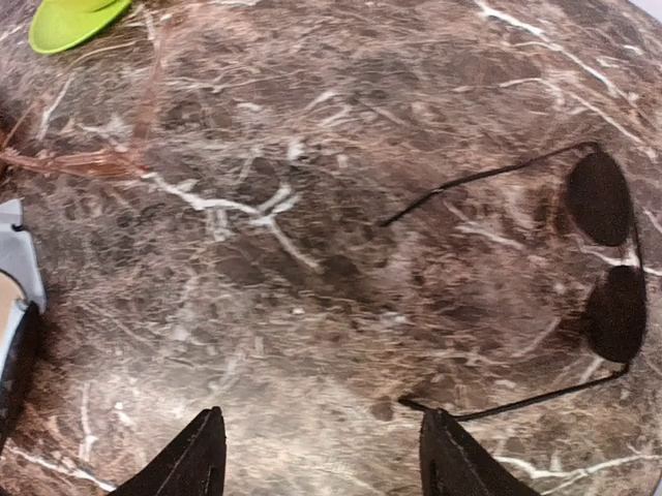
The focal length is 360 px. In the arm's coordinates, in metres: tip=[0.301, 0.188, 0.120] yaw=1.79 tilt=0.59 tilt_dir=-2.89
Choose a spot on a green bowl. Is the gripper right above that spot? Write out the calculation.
Green bowl: at (60, 28)
Where the gripper would land: (327, 363)
Error right in the image ≈ -0.269 m
Error up in the image ≈ 0.298 m
Image right, in the arm's axes = (cos(yaw), sin(yaw)) = (cos(1.79), sin(1.79)) = (-0.217, 0.976)
Image up, in the arm's axes = (-sin(yaw), cos(yaw)) = (-0.976, -0.217)
Move = error right × image right + error up × image up = -0.269 × (-0.217, 0.976) + 0.298 × (-0.976, -0.217) = (-0.232, -0.327) m
New position = tip + move = (0.301, 0.188) + (-0.232, -0.327) = (0.069, -0.139) m
Length of the move = √((-0.232)² + (-0.327)²) = 0.401 m
Lined up (within 0.02 m)? 0.401 ≥ 0.02, so no
